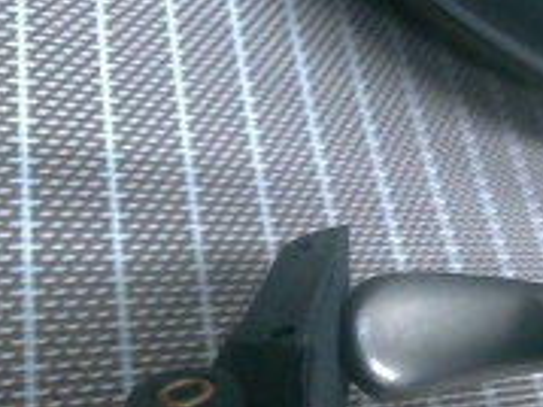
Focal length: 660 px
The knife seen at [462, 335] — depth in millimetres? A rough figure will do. The camera is 92 millimetres from the knife seen at [462, 335].
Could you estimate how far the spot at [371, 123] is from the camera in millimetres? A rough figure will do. Around 143 millimetres.
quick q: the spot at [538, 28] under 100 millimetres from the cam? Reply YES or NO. NO.
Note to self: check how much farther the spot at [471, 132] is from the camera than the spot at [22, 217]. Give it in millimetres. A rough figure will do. About 39 millimetres further away.
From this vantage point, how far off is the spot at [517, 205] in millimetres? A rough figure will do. Its depth is about 144 millimetres.
